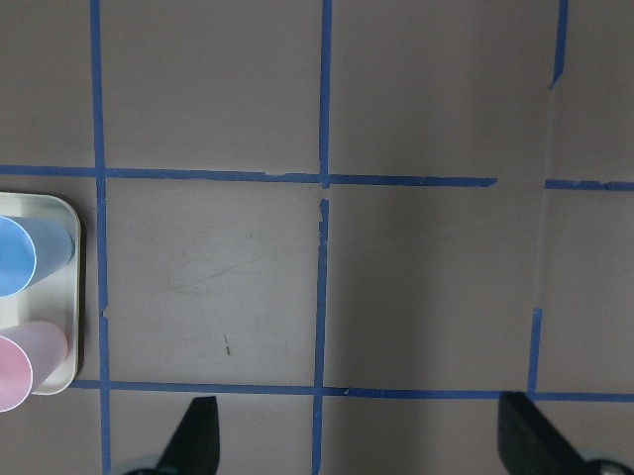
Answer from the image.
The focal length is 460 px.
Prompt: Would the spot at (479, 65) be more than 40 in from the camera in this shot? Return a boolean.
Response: false

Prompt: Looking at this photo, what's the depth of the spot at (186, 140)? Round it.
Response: 19 in

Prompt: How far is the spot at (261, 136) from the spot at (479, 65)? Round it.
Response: 9 in

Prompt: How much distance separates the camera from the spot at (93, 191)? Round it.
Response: 19 in

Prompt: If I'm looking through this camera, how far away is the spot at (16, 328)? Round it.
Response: 19 in

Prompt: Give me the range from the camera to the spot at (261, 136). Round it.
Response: 19 in

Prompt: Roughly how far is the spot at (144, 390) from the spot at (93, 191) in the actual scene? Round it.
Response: 9 in

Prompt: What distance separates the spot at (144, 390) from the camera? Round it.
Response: 20 in

